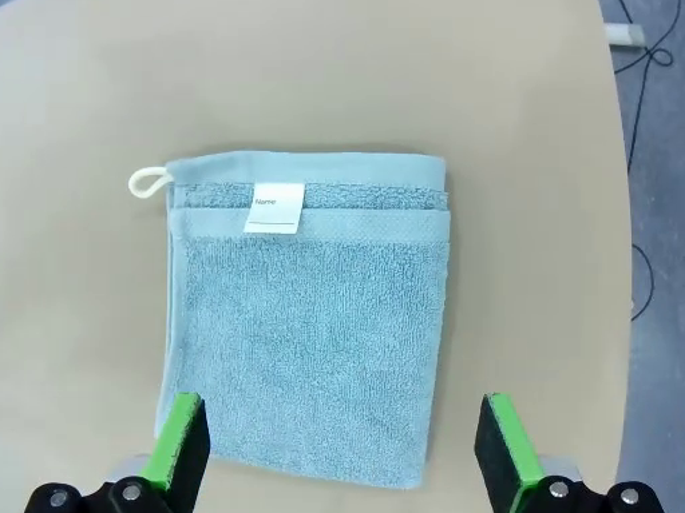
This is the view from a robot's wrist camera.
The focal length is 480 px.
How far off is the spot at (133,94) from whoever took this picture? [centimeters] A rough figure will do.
31 cm
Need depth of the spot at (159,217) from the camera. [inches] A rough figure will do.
12 in
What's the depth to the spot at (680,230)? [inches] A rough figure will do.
41 in
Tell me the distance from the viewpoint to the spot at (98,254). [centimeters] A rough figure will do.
32 cm
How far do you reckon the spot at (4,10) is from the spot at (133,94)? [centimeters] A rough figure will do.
21 cm
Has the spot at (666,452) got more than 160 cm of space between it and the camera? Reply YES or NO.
NO
